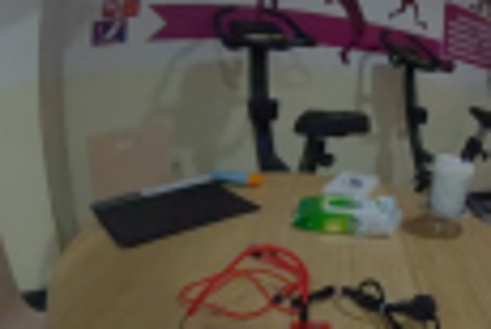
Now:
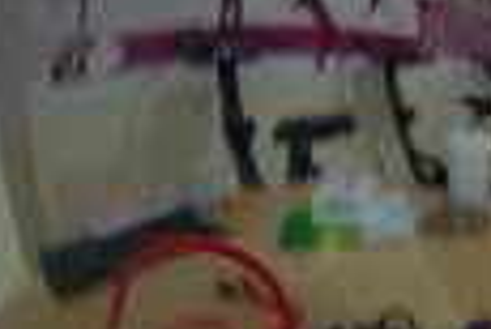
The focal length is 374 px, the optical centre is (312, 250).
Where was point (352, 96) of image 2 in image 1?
[371, 90]
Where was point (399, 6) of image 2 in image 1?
[428, 9]
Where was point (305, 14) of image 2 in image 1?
[338, 6]
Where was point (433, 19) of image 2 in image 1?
[459, 25]
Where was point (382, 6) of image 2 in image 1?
[412, 7]
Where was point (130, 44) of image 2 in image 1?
[169, 14]
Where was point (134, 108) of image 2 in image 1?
[166, 75]
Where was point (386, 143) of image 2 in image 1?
[396, 138]
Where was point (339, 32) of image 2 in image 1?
[368, 25]
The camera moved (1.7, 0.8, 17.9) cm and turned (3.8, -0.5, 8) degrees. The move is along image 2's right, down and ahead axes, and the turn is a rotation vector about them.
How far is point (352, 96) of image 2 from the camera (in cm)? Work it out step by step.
In image 1: (371, 90)
Lens distortion: too large to triangulate
Depth by eye ≈ 236.3 cm
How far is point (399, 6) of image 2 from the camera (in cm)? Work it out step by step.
In image 1: (428, 9)
Lens distortion: too large to triangulate
Depth by eye ≈ 229.4 cm
